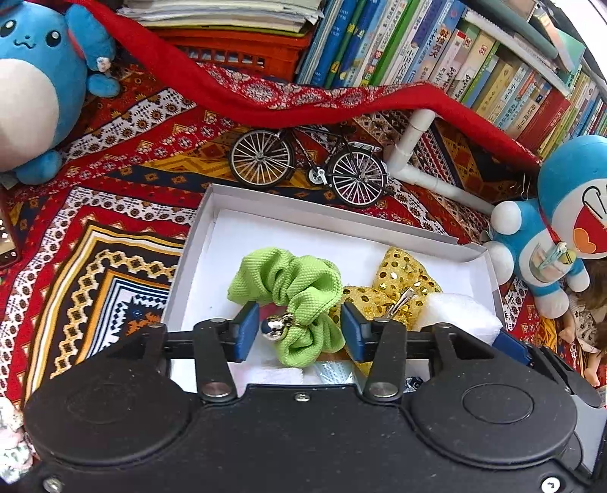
depth at the spot at <482, 378>:
6 cm.
the spot at <77, 313> depth (from camera):
17 cm.
the spot at <535, 333> depth from viewpoint:
27 cm.
farther item, the spot at <178, 85> vs the spot at <358, 152>:
The spot at <358, 152>.
